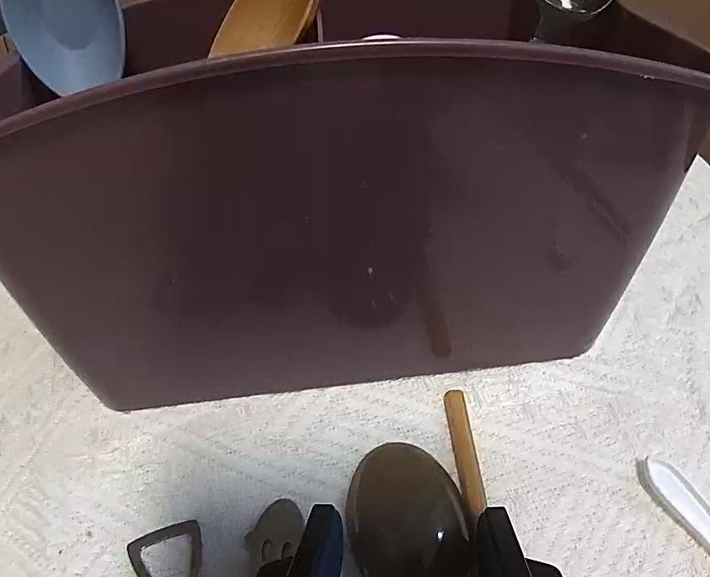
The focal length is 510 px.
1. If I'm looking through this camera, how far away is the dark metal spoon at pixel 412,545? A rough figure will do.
112mm
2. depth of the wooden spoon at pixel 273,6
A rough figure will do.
124mm
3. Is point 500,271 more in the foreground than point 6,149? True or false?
false
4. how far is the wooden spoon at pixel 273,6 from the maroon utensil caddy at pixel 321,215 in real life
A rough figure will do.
69mm
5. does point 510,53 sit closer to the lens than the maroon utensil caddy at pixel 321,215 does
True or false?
true
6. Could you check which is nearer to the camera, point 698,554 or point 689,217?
point 698,554
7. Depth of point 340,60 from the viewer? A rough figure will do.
77mm
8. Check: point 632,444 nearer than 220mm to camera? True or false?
true
